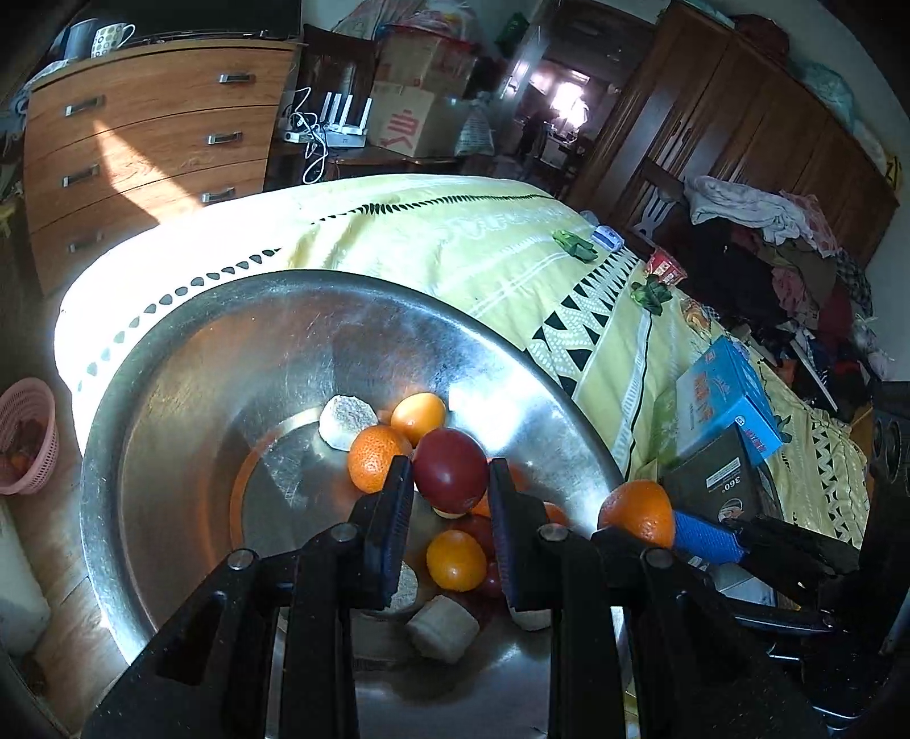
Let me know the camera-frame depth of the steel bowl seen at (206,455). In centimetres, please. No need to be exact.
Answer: 14 centimetres
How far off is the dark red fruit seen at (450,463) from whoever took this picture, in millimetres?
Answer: 108 millimetres
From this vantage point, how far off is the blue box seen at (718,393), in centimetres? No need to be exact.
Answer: 30 centimetres
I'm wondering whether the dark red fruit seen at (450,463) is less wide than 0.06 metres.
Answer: yes
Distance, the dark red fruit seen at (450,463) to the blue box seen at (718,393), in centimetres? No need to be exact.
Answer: 34 centimetres
